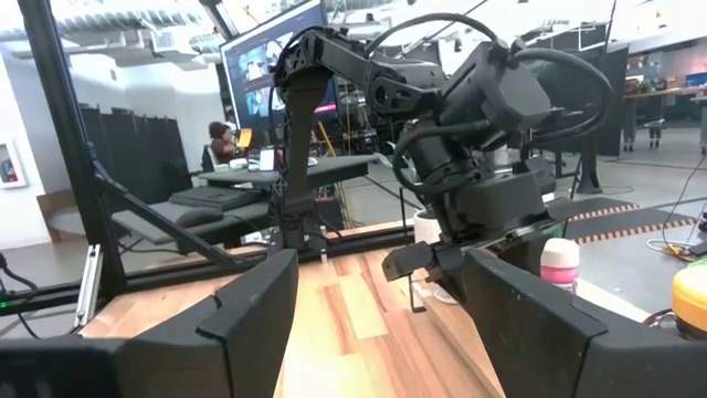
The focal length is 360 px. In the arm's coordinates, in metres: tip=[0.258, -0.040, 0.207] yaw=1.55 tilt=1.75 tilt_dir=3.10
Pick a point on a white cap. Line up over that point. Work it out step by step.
White cap: at (560, 253)
Spot straight below the gripper: below the picture
Error right in the picture ≈ 0.187 m
Error up in the picture ≈ 0.231 m
Picture right, in the arm's axes = (cos(yaw), sin(yaw)) = (cos(1.55), sin(1.55)) = (0.021, 1.000)
Picture up, in the arm's axes = (-sin(yaw), cos(yaw)) = (-1.000, 0.021)
Move = error right × picture right + error up × picture up = 0.187 × (0.021, 1.000) + 0.231 × (-1.000, 0.021) = (-0.227, 0.192) m
Goal = tip + move = (0.258, -0.040) + (-0.227, 0.192) = (0.031, 0.152) m
Length of the move = √((-0.227)² + 0.192²) = 0.297 m
Lined up already (within 0.02 m)? 0.297 ≥ 0.02, so no
